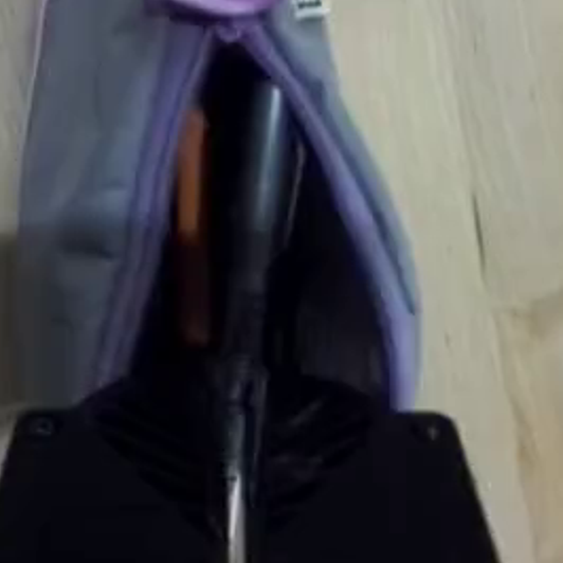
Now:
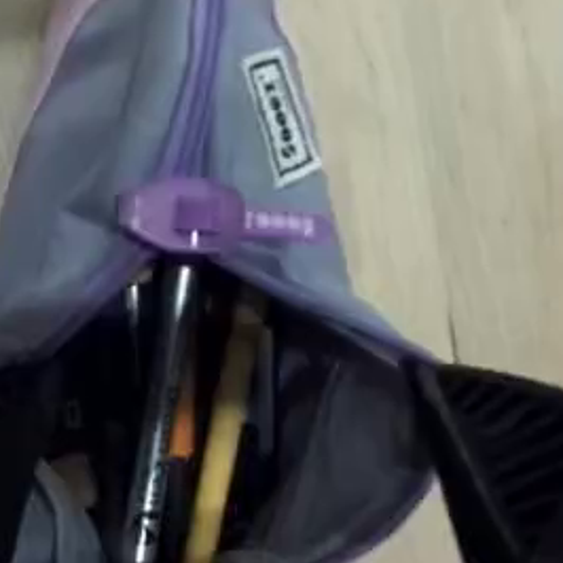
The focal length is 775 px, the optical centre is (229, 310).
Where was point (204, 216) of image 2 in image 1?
moved
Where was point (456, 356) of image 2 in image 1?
[480, 238]
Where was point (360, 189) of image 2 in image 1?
[378, 62]
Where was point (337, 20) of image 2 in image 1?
out of view
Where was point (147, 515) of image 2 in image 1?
hidden
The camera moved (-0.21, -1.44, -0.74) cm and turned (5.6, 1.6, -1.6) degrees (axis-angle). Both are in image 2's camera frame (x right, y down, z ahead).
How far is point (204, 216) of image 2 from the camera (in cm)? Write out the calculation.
Same point in image 1: it moved, so can't triangulate
Estimated depth ~ 20.3 cm
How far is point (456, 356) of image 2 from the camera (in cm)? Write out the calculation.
Same point in image 1: (480, 238)
Lens distortion: small
With the camera's turn undone = (480, 238) rotated by (-5.6, -1.6, 1.6) degrees = (456, 321)
Disparity in y = 321 - 356 = -35 px
Pixels from centre = 321 - 310 = 11 px
Depth = (focal length * move down - pixels from centre * move ahead) / disparity = (775 * (-1.44) - 11 * (-0.74)) / (-35) = (-1116 - (-8.14)) / (-35) = -1107.86 / (-35) = 31.7 cm
